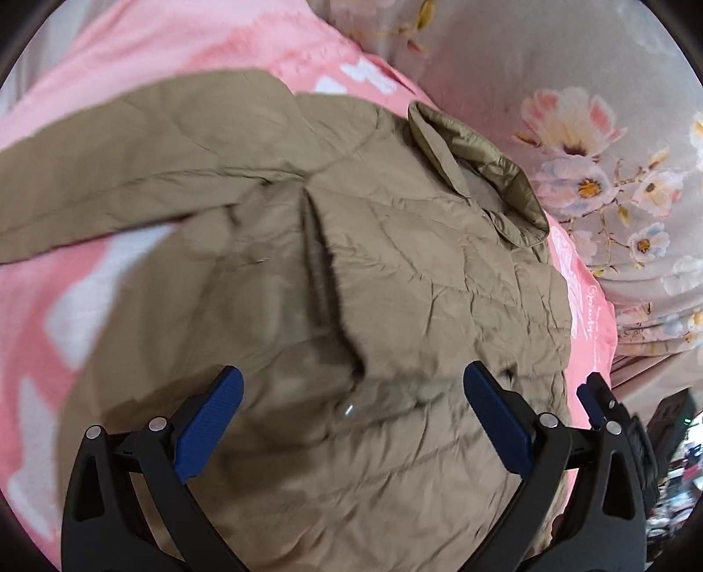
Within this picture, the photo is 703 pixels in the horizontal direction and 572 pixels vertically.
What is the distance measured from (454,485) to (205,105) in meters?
0.30

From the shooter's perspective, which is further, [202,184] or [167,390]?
[202,184]

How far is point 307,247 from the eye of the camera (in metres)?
0.15

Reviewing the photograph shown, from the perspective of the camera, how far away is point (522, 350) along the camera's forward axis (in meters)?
0.23

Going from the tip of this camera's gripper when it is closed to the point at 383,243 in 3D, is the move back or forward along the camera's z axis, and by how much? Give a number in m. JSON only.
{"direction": "forward", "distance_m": 0.043}

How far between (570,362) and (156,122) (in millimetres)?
615

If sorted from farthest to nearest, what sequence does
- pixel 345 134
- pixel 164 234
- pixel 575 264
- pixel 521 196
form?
pixel 575 264 → pixel 521 196 → pixel 345 134 → pixel 164 234

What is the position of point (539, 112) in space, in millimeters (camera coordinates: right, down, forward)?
(322, -294, 307)

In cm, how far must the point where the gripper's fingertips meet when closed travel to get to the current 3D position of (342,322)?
1.8

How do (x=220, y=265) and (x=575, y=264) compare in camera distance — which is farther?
(x=575, y=264)

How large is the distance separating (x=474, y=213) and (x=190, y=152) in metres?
0.28

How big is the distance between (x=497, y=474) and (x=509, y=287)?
0.19 meters

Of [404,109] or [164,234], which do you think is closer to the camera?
[164,234]

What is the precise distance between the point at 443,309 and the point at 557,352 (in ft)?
0.84

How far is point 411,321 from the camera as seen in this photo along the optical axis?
0.521 ft

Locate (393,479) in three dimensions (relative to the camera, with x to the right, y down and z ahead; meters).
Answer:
(0.022, 0.102, 0.114)

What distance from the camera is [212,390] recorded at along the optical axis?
83 millimetres

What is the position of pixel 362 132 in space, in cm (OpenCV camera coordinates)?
(1.1, -14.6, 23.1)

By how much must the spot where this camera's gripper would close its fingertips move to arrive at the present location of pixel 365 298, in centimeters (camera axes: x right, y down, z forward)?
(0.8, -2.7, 1.9)

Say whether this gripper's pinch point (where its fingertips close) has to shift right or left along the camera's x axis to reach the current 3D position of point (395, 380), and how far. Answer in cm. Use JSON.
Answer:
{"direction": "right", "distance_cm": 2.4}

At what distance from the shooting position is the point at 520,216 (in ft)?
1.10

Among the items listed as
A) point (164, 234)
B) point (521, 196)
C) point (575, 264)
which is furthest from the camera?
point (575, 264)

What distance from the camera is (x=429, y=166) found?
0.28 m

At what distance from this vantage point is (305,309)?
141 millimetres

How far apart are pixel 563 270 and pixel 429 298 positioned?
1.712 ft

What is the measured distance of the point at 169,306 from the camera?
0.11 m

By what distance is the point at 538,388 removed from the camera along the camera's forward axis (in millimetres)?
223
